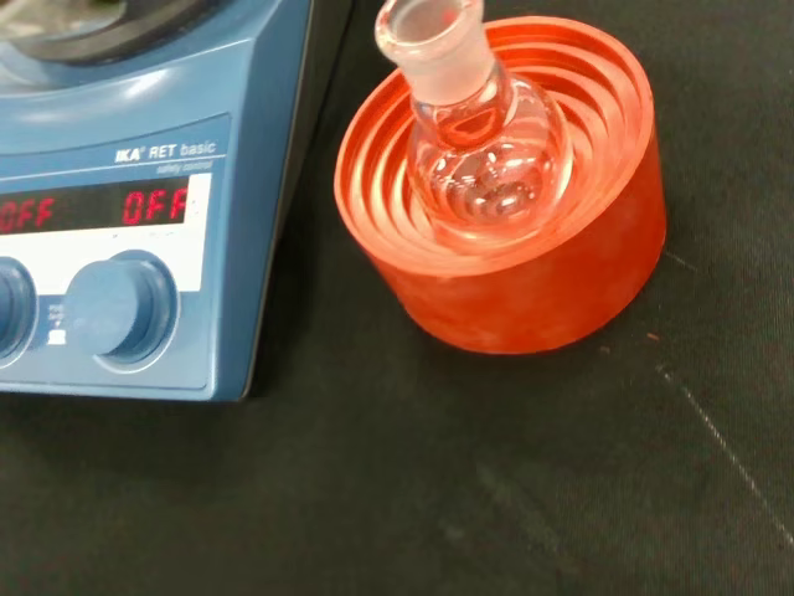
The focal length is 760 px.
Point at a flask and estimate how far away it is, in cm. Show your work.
Pixel: (489, 145)
Edge pixels: (412, 131), (553, 99)
Apparent span = √((553 - 412)² + (131 - 99)²) = 145 px
Actual span ≈ 4.1 cm
Depth = focal length × actual span / apparent span = 760 × 4.1 / 145 = 21.5 cm
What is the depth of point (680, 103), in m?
0.260
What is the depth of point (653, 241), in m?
0.225
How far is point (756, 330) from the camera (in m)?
0.211
